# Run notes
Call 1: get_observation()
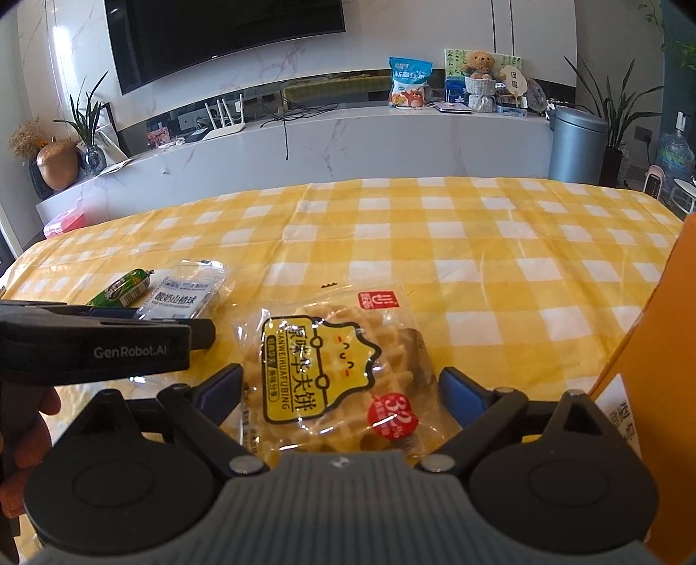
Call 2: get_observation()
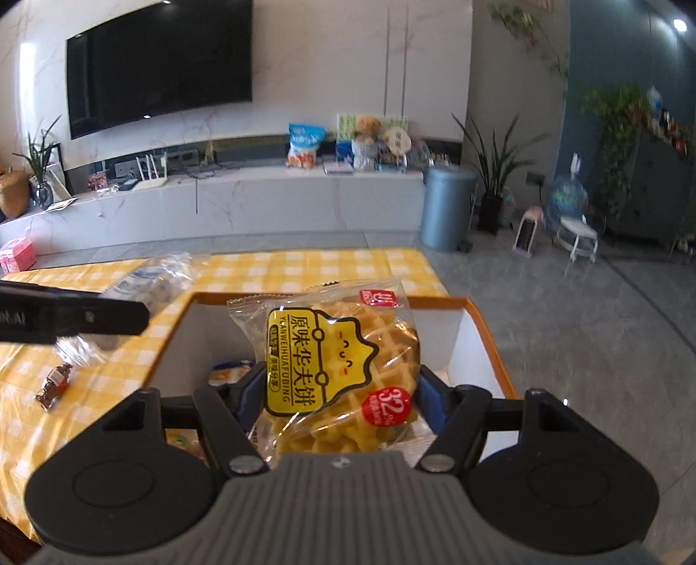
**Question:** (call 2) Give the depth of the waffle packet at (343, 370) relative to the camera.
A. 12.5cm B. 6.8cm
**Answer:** A

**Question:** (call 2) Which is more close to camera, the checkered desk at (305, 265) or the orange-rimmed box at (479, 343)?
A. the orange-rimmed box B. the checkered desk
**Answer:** A

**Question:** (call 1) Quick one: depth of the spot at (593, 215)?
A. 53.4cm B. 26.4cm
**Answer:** B

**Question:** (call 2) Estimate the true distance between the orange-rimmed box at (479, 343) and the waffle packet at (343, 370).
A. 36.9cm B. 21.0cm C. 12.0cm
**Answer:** B

